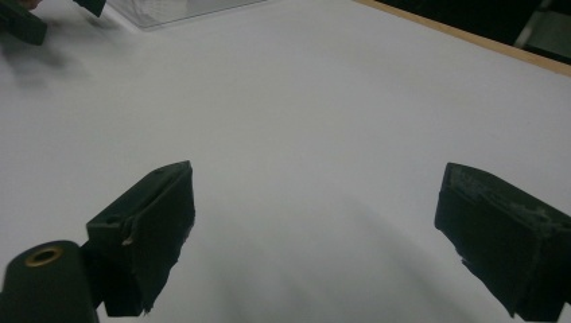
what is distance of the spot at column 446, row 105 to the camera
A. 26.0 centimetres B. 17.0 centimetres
A
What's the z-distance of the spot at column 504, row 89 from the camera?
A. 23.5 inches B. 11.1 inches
B
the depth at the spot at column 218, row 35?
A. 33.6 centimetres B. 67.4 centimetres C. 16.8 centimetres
A
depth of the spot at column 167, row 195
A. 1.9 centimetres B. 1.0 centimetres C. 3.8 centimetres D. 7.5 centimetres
D
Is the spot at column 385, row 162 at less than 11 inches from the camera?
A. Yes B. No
A
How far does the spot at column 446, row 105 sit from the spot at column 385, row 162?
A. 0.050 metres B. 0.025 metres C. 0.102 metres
C
